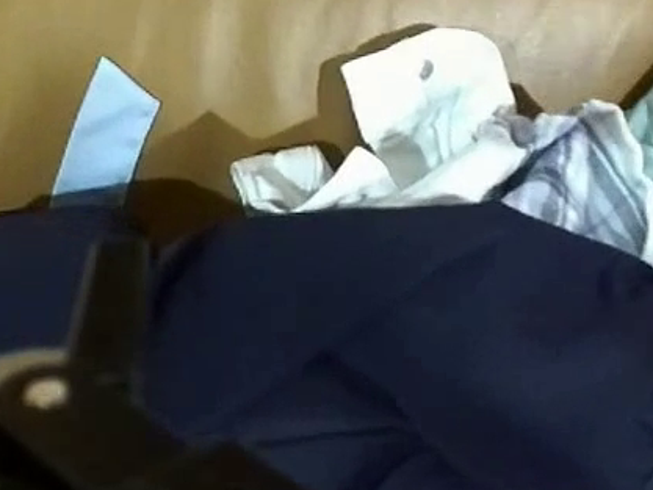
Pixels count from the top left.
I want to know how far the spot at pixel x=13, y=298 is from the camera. Looks like 42.0 centimeters.
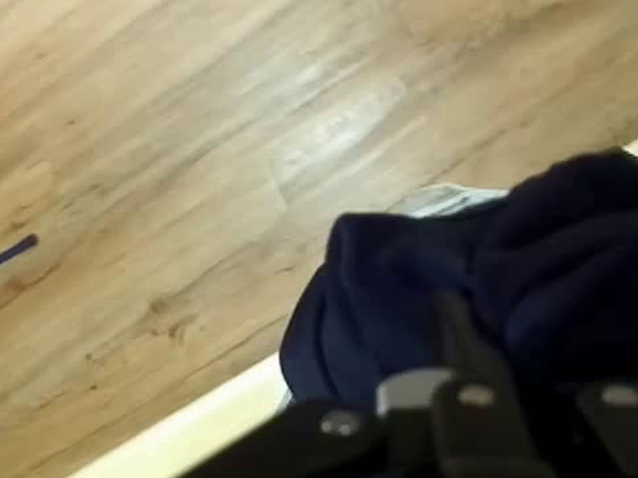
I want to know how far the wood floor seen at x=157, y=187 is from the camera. Looks like 182.6 centimeters.
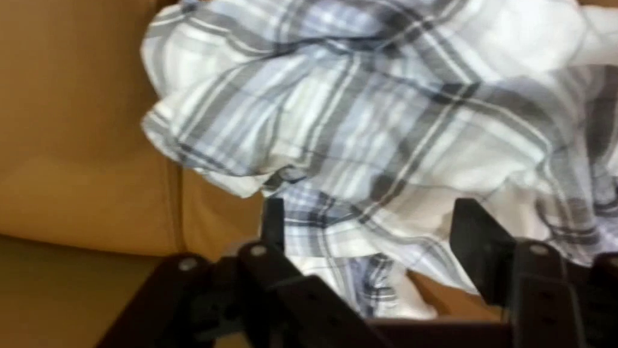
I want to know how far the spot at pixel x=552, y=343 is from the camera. Looks like 8.1 centimeters.
